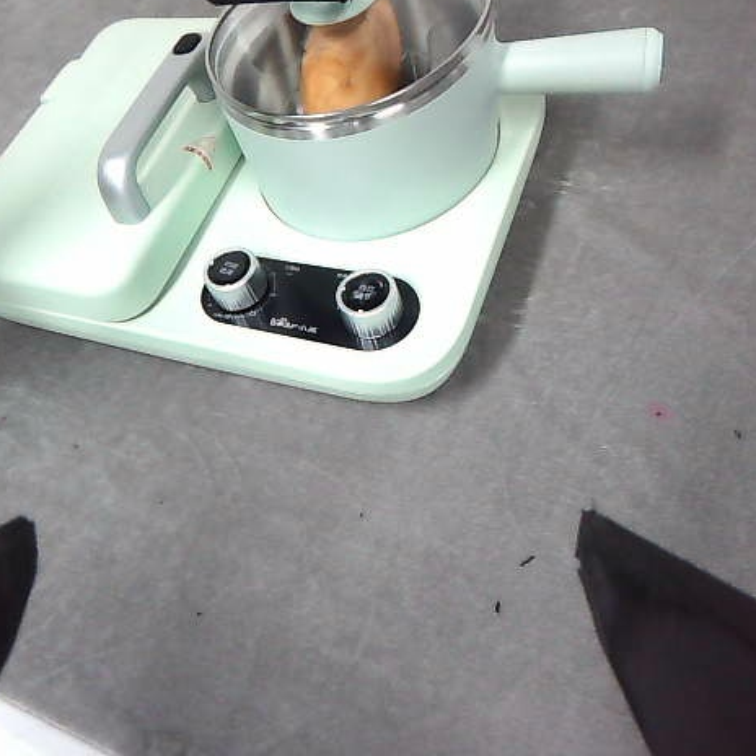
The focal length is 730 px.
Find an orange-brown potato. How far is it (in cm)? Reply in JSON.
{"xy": [352, 56], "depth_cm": 39.3}
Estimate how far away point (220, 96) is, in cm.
39.5
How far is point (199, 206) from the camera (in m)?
0.467
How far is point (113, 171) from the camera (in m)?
0.424
